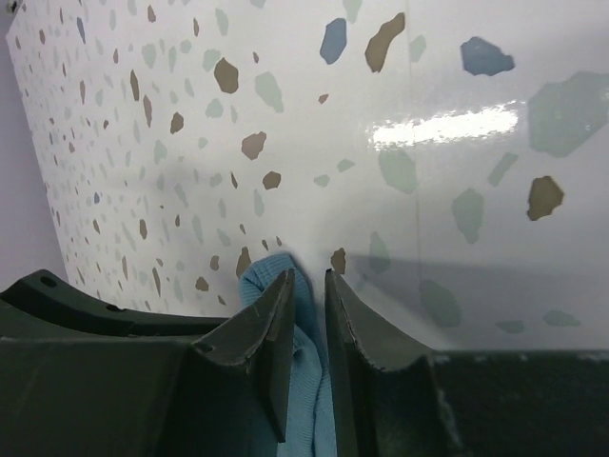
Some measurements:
Which would the camera see as farther away: the point at (353, 176) or the point at (123, 311)? Tell me briefly. The point at (123, 311), by depth.
Which would the camera see as farther away: the point at (71, 14) or the point at (572, 315)? Tell me briefly. The point at (71, 14), by depth.
Which would the camera see as farther away: the point at (359, 127) or the point at (460, 46)? Tell me briefly. The point at (359, 127), by depth.
Any idea how far the point at (71, 14) is from the point at (359, 127)? Tell me briefly. About 0.316m.
How far is the point at (568, 198) from me, looking through this camera? Tell me briefly. Somewhere near 0.098m.
Now find how far the point at (123, 311) is from the point at (568, 198). Tell me briefly. It's about 0.187m.
